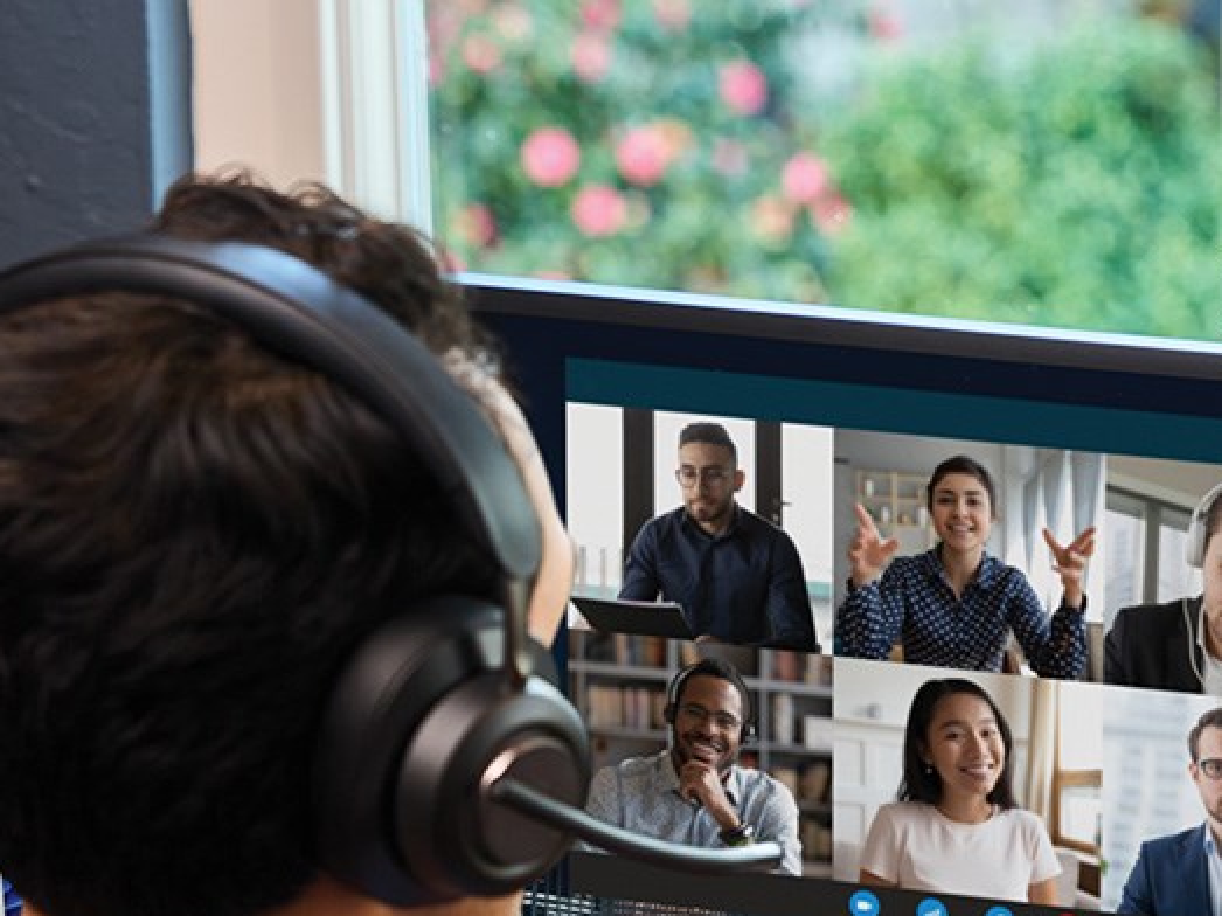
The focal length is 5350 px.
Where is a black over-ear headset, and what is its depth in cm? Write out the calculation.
Location: (421, 674)
Edges: (139, 244), (545, 863)
Span in the image = √((545 - 139)² + (863 - 244)²) = 740 px
Physical span ≈ 21.7 cm
Depth = focal length · physical span / span in the image = 5350 · 21.7 / 740 = 156.9 cm
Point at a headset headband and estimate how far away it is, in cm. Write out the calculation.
Location: (307, 339)
Edges: (31, 258), (540, 522)
Span in the image = √((540 - 31)² + (522 - 258)²) = 573 px
Physical span ≈ 16.5 cm
Depth = focal length · physical span / span in the image = 5350 · 16.5 / 573 = 154.1 cm
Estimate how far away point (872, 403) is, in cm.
211.8
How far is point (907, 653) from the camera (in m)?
2.130
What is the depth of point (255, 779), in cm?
155.5
